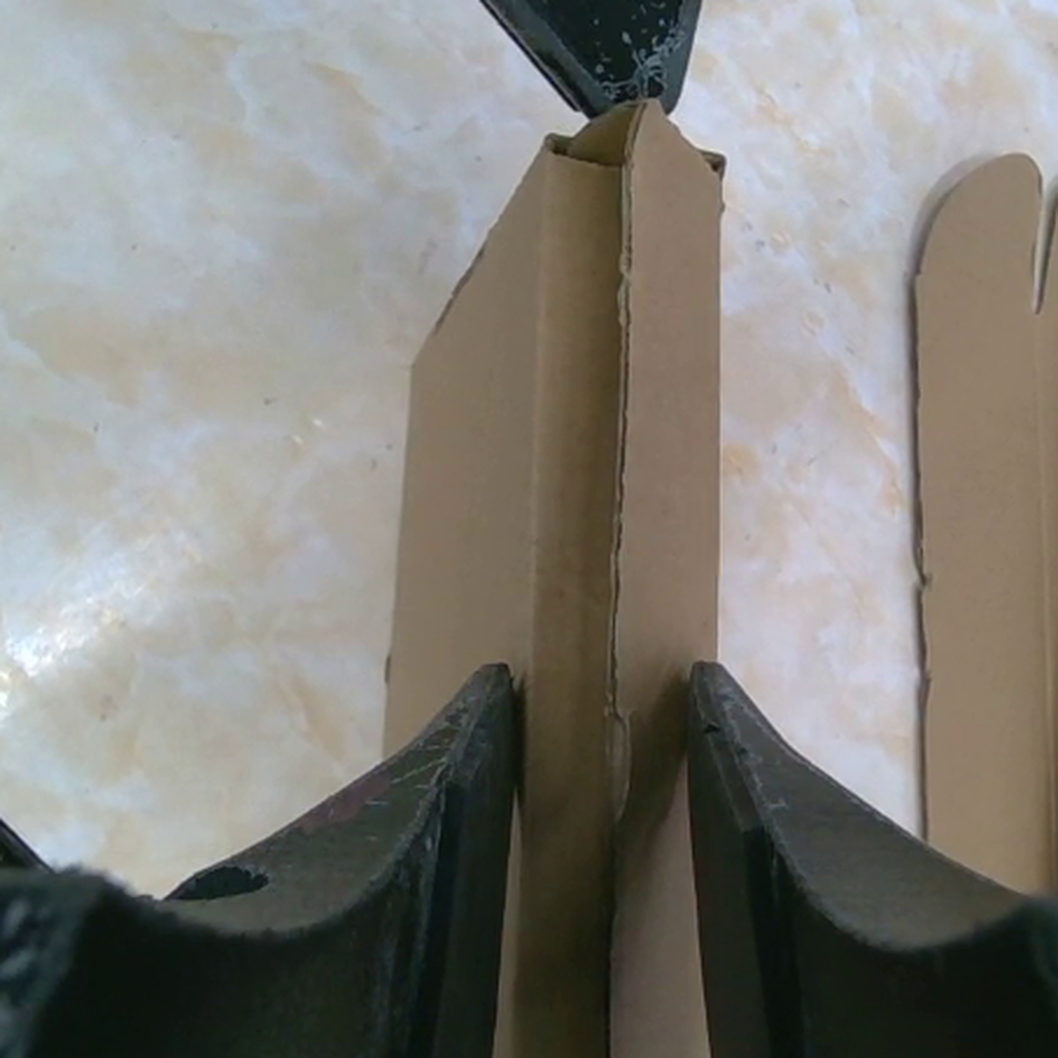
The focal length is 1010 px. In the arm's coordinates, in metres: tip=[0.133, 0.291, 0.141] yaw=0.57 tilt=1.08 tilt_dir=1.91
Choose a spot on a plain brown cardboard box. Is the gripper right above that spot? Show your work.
Plain brown cardboard box: pixel (558, 562)
Where the gripper would land: (602, 683)
Gap right in the image ~ -0.011 m
Gap up in the image ~ 0.016 m
Image right, in the arm's axes = (cos(yaw), sin(yaw)) = (cos(0.57), sin(0.57)) = (0.842, 0.540)
Image up, in the arm's axes = (-sin(yaw), cos(yaw)) = (-0.540, 0.842)
Move = gap right * image right + gap up * image up = -0.011 * (0.842, 0.540) + 0.016 * (-0.540, 0.842) = (-0.018, 0.008) m
New position = tip + move = (0.133, 0.291) + (-0.018, 0.008) = (0.115, 0.299) m
Distance to move = sqrt((-0.018)**2 + 0.008**2) = 0.01970 m
Lined up (within 0.02 m)? 0.01970 < 0.02, so yes
